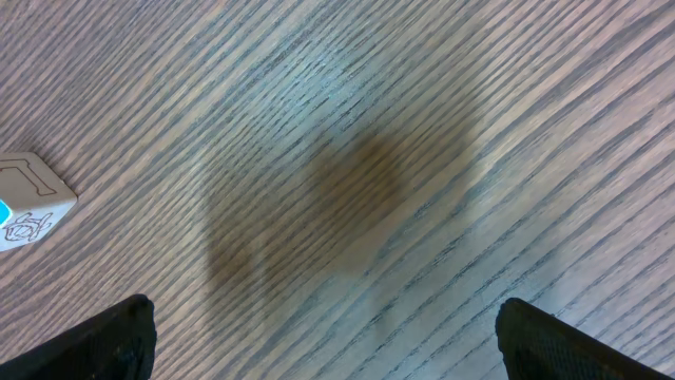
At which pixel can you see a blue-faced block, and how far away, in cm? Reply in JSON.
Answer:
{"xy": [21, 206], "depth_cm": 13.8}

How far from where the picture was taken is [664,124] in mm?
130

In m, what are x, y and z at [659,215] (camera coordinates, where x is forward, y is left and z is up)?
(0.135, -0.129, -0.011)

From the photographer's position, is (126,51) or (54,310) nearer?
(126,51)

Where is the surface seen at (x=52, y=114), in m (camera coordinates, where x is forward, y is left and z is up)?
(0.149, 0.124, 0.032)

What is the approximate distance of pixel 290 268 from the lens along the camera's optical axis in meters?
0.151

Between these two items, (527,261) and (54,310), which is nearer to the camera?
(527,261)

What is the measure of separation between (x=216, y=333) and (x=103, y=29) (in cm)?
14.1

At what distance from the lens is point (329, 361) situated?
0.156m

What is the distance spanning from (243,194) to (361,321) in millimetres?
76

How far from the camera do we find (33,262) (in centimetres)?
16.0

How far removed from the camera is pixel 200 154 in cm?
14.6

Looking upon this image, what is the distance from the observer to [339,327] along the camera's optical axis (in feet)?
0.502

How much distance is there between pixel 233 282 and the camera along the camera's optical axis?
0.154 metres

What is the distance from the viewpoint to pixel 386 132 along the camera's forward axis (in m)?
0.139

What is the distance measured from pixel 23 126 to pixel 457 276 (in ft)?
0.661

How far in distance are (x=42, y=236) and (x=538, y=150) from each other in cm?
22.3
